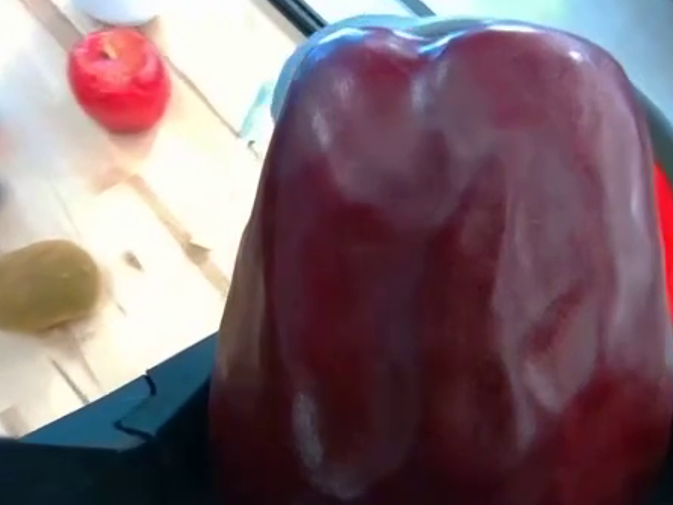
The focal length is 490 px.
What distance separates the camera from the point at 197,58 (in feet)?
1.632

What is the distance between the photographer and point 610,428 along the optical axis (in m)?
0.059

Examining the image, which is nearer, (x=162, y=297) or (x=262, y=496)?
(x=262, y=496)

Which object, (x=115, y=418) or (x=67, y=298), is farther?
(x=67, y=298)

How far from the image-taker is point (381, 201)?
0.062 meters

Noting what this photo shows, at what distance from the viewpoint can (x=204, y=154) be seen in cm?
45.1

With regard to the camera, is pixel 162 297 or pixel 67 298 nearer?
pixel 67 298

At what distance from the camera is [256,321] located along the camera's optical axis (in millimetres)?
66

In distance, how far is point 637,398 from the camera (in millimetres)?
60

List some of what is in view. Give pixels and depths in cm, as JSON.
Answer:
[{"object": "dark red apple", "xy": [443, 256], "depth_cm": 6.0}]

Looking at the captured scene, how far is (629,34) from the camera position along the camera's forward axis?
2.028 m

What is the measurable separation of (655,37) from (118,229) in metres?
2.450

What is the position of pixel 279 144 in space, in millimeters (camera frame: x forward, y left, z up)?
(67, 8, 15)

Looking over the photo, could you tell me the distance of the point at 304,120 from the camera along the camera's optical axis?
65 mm

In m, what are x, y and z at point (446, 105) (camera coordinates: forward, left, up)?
(0.063, -0.014, 0.019)

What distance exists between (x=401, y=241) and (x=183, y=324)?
35.1cm

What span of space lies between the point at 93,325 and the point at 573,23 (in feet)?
7.420
